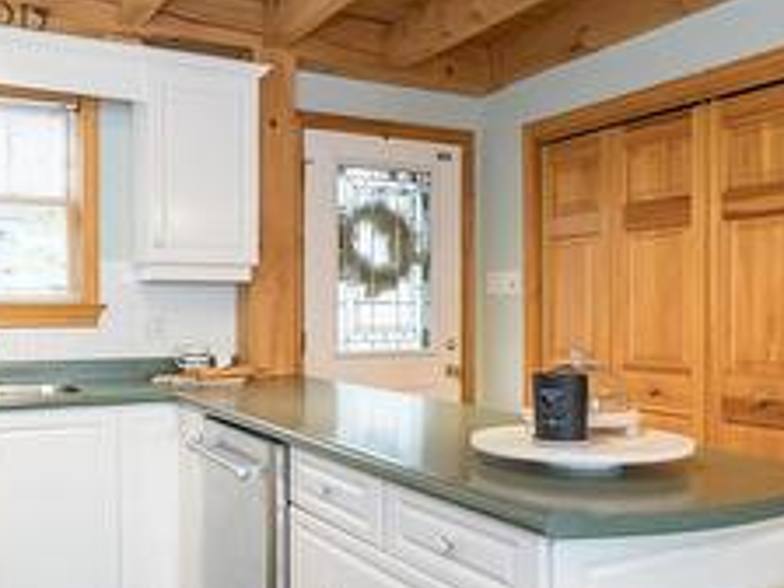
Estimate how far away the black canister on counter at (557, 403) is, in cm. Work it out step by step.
Opposite edges: (560, 364), (560, 442)
Real size ≈ 15.2 cm
Size in pixels = 442 - 364 = 78 px
Focal length ≈ 820 px
Distance = focal length * real size / size in pixels = 820 * 15.2 / 78 = 159.8 cm
